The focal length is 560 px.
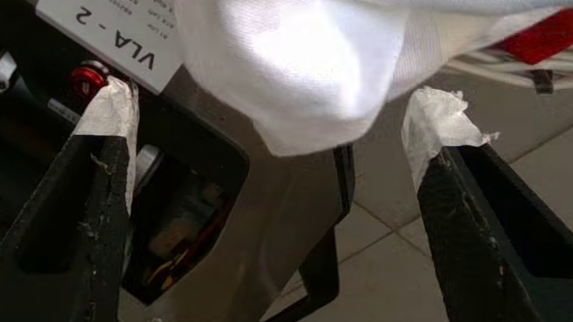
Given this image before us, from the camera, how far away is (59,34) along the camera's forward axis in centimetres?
37.1

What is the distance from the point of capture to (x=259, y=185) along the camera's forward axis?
42.4cm

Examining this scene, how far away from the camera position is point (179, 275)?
18.95 inches

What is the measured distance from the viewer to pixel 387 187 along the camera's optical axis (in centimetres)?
75.1

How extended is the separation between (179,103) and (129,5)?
76mm

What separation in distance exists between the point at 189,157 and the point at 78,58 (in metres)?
0.10

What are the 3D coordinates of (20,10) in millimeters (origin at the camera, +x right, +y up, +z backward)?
(-180, 101, -363)

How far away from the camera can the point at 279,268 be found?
0.47 meters

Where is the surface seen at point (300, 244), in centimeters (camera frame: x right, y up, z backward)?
(0.9, -6.5, -46.1)

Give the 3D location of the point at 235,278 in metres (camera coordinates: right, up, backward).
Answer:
(-0.044, -0.098, -0.480)

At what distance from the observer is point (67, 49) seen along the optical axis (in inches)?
14.90

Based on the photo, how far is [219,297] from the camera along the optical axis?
19.32 inches

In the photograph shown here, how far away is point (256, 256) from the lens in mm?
467

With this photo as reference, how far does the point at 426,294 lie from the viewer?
88.4 cm
